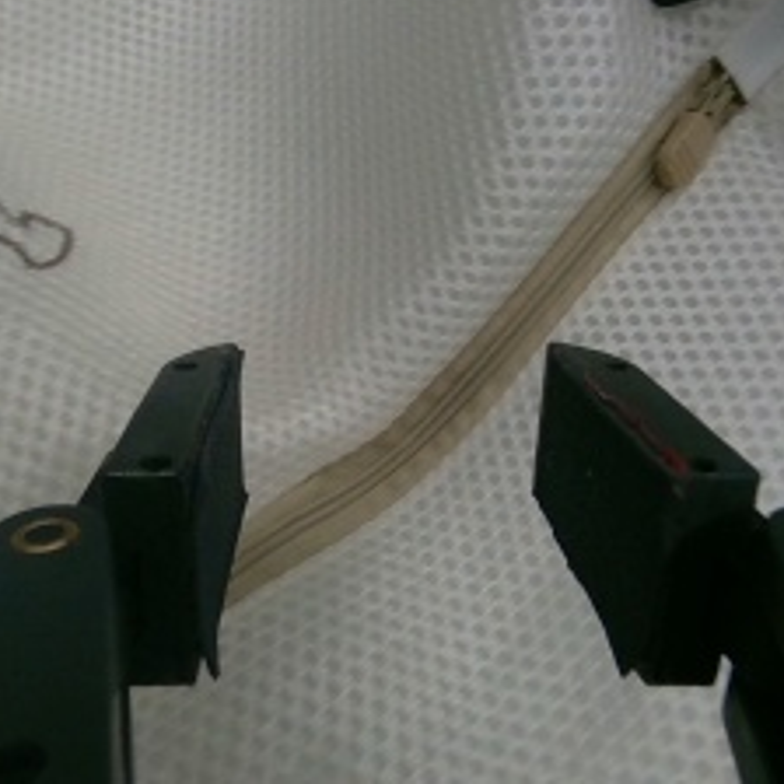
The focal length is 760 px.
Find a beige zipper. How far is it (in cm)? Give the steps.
Location: (348, 495)
Endpoints: (232, 603), (740, 96)
Apparent size = √((740 - 232)² + (603 - 96)²) = 718 px
True size ≈ 16.1 cm
Depth = focal length · true size / apparent size = 760 · 16.1 / 718 = 17.0 cm
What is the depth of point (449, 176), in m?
0.180
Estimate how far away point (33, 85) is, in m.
0.211
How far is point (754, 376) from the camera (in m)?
0.162
